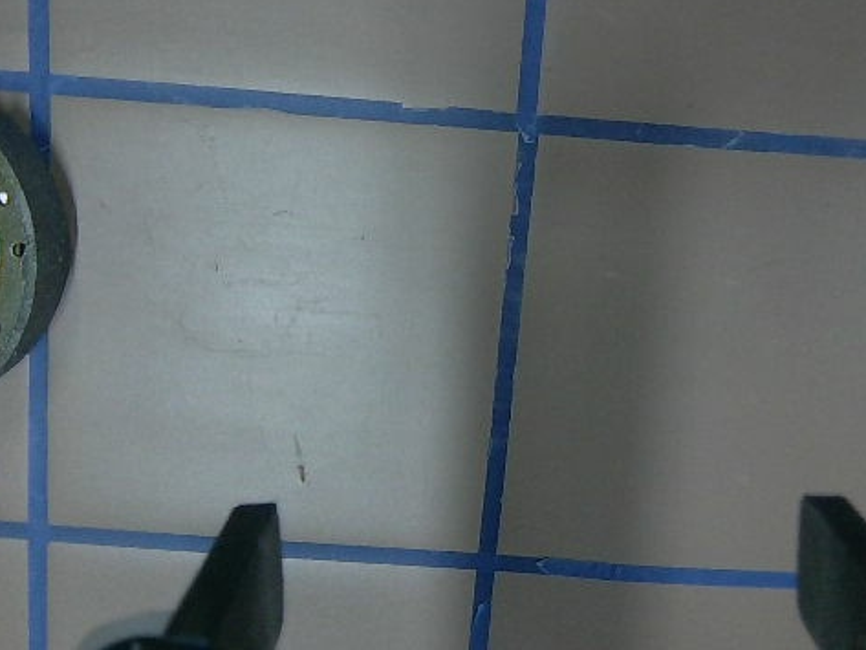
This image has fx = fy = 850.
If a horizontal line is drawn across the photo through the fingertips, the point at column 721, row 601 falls below it.
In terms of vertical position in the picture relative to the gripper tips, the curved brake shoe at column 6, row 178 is further up.
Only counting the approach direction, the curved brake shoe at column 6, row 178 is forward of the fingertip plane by 0.237 meters.
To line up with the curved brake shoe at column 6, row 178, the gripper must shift left.
